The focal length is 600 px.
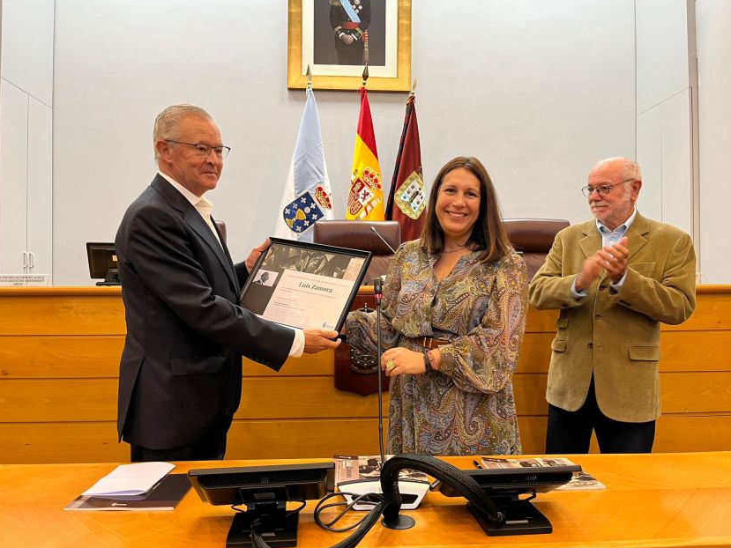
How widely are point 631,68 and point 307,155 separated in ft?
9.46

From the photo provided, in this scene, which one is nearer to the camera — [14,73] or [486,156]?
[14,73]

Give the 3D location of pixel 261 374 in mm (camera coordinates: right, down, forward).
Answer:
(-414, 402, 2391)

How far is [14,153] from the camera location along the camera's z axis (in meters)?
4.31

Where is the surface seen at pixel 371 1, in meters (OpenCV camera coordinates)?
(0.05, -2.25, 4.95)

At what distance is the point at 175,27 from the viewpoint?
488 cm

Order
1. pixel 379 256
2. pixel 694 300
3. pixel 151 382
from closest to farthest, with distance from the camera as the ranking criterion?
pixel 151 382
pixel 694 300
pixel 379 256

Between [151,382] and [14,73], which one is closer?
[151,382]

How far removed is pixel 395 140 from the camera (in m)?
5.03

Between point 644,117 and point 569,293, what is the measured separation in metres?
3.64

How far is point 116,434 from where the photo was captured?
7.76ft

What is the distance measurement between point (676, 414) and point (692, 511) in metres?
1.60

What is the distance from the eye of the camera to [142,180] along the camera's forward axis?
4.92m

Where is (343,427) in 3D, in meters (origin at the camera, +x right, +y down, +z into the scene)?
(-0.09, 0.61, 2.39)

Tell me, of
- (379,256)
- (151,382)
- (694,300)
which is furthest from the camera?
(379,256)

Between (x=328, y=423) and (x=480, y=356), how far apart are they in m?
1.00

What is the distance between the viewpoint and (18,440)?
2.33 meters

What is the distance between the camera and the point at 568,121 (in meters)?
5.13

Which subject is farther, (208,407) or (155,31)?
(155,31)

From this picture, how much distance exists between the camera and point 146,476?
4.07ft

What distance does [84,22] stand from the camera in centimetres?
482

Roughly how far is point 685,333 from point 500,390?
1266mm

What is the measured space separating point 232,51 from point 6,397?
349 centimetres
